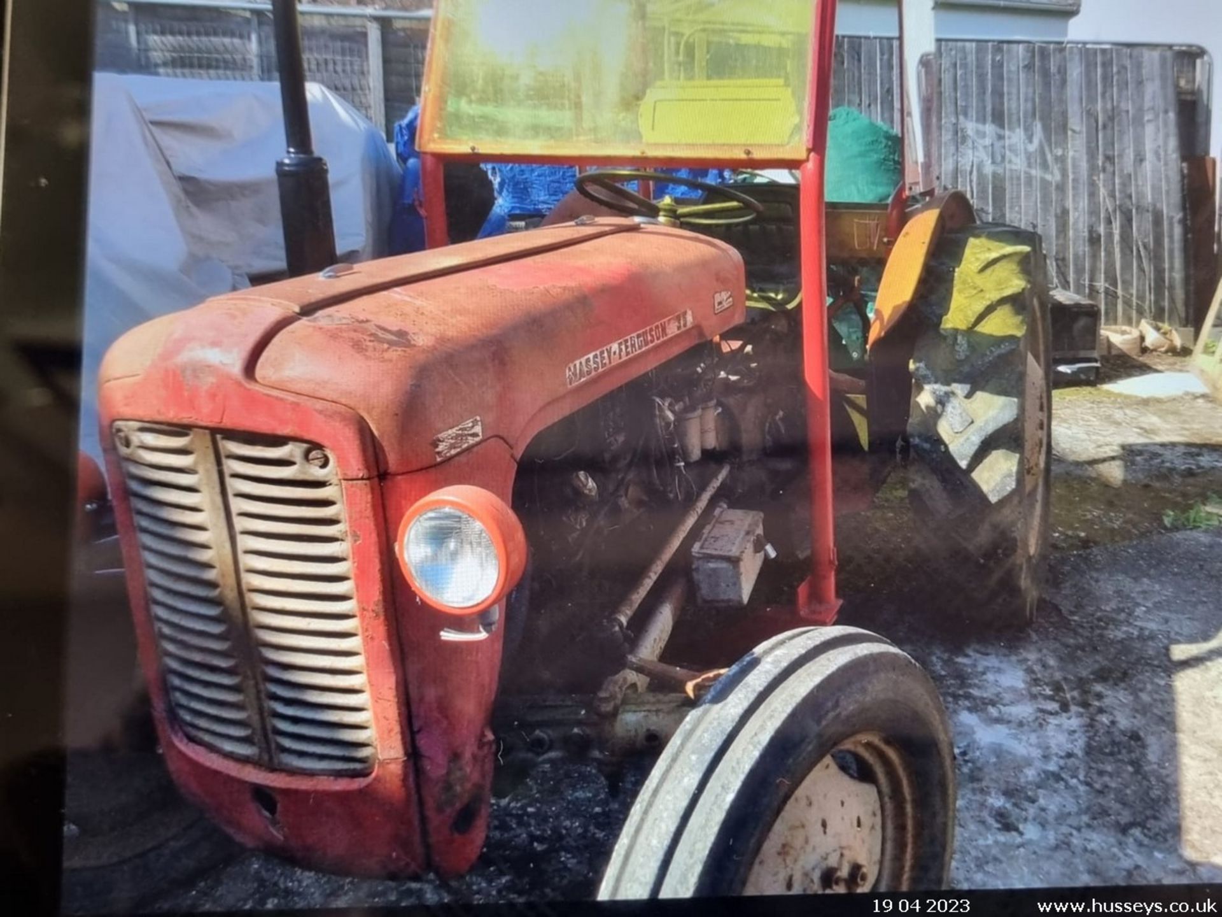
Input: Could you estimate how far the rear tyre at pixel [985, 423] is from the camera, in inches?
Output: 150.7 inches.
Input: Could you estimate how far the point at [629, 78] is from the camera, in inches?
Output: 135.5 inches.
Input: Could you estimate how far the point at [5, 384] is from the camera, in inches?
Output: 107.0 inches.
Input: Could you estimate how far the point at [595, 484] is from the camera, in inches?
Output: 123.1 inches.
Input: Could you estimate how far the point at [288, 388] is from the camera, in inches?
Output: 95.9 inches.
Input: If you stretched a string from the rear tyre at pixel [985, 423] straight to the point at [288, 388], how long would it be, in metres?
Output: 2.063 metres.
